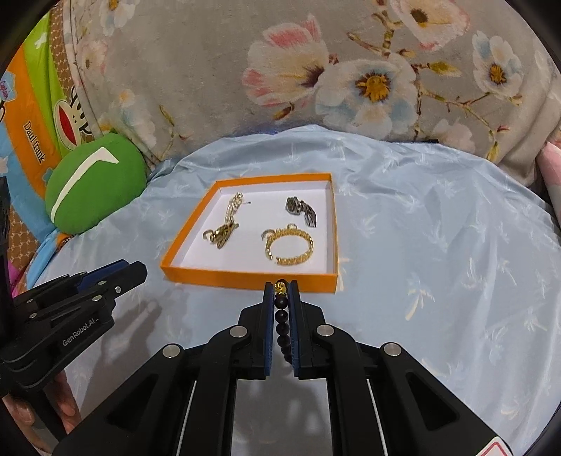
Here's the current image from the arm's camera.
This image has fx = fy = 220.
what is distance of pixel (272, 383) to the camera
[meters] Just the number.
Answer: 0.153
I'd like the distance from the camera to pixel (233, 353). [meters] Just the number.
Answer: 0.069
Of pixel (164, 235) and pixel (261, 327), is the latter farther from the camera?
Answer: Nope
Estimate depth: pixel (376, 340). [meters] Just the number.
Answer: 0.169
